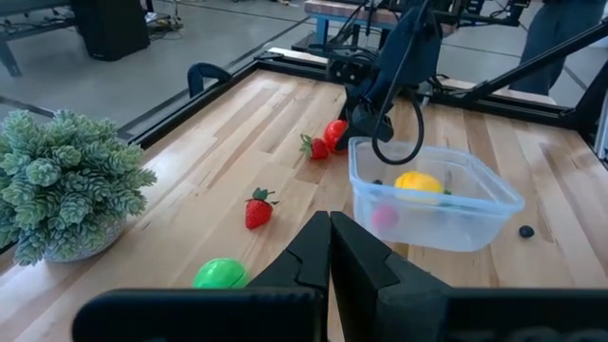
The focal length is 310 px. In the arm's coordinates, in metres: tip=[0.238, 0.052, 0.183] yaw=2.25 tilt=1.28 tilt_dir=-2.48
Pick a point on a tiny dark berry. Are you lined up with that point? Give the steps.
Tiny dark berry: at (526, 232)
Spot straight below the gripper: below the image
Offset right in the image ≈ 0.278 m
Offset up in the image ≈ 0.187 m
Image right, in the arm's axes = (cos(yaw), sin(yaw)) = (cos(2.25), sin(2.25)) = (-0.628, 0.778)
Image up, in the arm's axes = (-sin(yaw), cos(yaw)) = (-0.778, -0.628)
Move = offset right · image right + offset up · image up = 0.278 · (-0.628, 0.778) + 0.187 · (-0.778, -0.628) = (-0.320, 0.099) m
Goal = tip + move = (0.238, 0.052) + (-0.320, 0.099) = (-0.082, 0.151) m
Distance to move = √((-0.320)² + 0.099²) = 0.335 m
Lined up (within 0.02 m)? 0.335 ≥ 0.02, so no
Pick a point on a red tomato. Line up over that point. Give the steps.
Red tomato: at (336, 127)
Spot straight below the gripper: below the image
Offset right in the image ≈ 0.046 m
Offset up in the image ≈ 0.358 m
Image right, in the arm's axes = (cos(yaw), sin(yaw)) = (cos(2.25), sin(2.25)) = (-0.628, 0.778)
Image up, in the arm's axes = (-sin(yaw), cos(yaw)) = (-0.778, -0.628)
Move = offset right · image right + offset up · image up = 0.046 · (-0.628, 0.778) + 0.358 · (-0.778, -0.628) = (-0.307, -0.189) m
Goal = tip + move = (0.238, 0.052) + (-0.307, -0.189) = (-0.069, -0.137) m
Distance to move = √((-0.307)² + (-0.189)²) = 0.361 m
Lined up before the move (within 0.02 m)? 0.361 ≥ 0.02, so no
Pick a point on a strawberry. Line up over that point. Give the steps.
Strawberry: at (258, 212)
Spot straight below the gripper: below the image
Offset right in the image ≈ -0.056 m
Offset up in the image ≈ 0.188 m
Image right, in the arm's axes = (cos(yaw), sin(yaw)) = (cos(2.25), sin(2.25)) = (-0.628, 0.778)
Image up, in the arm's axes = (-sin(yaw), cos(yaw)) = (-0.778, -0.628)
Move = offset right · image right + offset up · image up = -0.056 · (-0.628, 0.778) + 0.188 · (-0.778, -0.628) = (-0.111, -0.162) m
Goal = tip + move = (0.238, 0.052) + (-0.111, -0.162) = (0.127, -0.110) m
Distance to move = √((-0.111)² + (-0.162)²) = 0.196 m
Lined up before the move (within 0.02 m)? 0.196 ≥ 0.02, so no
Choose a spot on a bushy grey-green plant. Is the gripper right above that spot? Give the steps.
Bushy grey-green plant: at (72, 176)
Spot straight below the gripper: below the image
Offset right in the image ≈ -0.203 m
Offset up in the image ≈ 0.127 m
Image right, in the arm's axes = (cos(yaw), sin(yaw)) = (cos(2.25), sin(2.25)) = (-0.628, 0.778)
Image up, in the arm's axes = (-sin(yaw), cos(yaw)) = (-0.778, -0.628)
Move = offset right · image right + offset up · image up = -0.203 · (-0.628, 0.778) + 0.127 · (-0.778, -0.628) = (0.029, -0.238) m
Goal = tip + move = (0.238, 0.052) + (0.029, -0.238) = (0.267, -0.186) m
Distance to move = √(0.029² + (-0.238)²) = 0.240 m
Lined up (within 0.02 m)? 0.240 ≥ 0.02, so no
